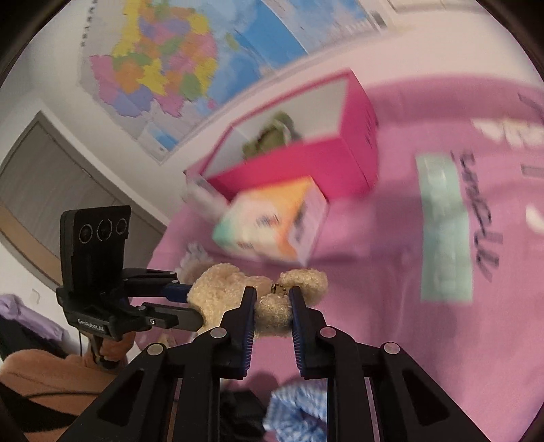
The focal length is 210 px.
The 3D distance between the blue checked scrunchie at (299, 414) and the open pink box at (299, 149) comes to 238 mm.
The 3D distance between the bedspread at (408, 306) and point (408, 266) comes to 34 mm.
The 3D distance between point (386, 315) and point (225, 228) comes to 203 mm.
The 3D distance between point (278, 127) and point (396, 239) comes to 239 mm.
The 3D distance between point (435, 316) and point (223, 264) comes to 166 mm.
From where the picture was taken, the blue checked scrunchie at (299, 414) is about 122 mm away.
